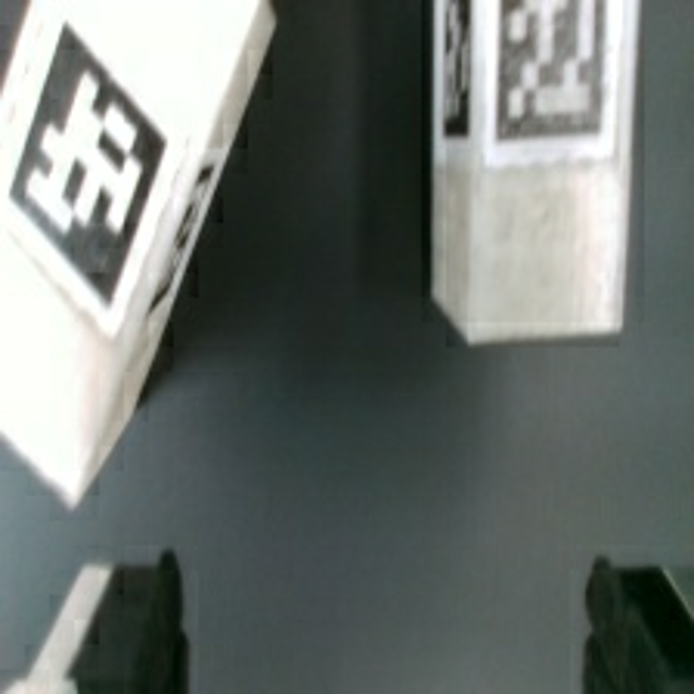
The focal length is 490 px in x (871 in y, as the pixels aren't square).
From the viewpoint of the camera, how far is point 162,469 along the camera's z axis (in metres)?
0.122

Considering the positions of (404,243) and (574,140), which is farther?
(404,243)

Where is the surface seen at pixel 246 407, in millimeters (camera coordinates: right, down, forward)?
(-26, 9, 122)

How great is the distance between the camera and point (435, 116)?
0.112 meters

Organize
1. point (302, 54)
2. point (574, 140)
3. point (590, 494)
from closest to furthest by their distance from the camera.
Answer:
point (574, 140) < point (302, 54) < point (590, 494)

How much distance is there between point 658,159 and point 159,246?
0.117 meters

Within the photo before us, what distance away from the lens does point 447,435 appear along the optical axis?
12.8cm

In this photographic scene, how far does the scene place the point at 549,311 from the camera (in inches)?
3.64

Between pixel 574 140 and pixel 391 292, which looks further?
pixel 391 292

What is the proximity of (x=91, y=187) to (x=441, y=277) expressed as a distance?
0.231 feet

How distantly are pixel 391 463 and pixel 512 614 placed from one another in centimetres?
4.3

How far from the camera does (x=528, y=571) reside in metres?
0.135

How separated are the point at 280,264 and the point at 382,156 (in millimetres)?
29

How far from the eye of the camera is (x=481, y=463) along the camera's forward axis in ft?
0.424

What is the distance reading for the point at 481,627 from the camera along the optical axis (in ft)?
0.445

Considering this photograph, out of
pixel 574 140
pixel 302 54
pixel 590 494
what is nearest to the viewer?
pixel 574 140

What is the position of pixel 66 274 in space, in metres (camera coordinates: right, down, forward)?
(-0.049, -0.007, 0.085)

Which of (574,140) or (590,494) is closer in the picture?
(574,140)

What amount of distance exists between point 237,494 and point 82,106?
64mm

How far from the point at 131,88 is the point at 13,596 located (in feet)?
0.286

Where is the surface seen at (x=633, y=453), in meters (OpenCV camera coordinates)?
(0.076, 0.017, 0.132)

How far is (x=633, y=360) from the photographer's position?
5.07 inches

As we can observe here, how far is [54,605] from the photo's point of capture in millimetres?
124
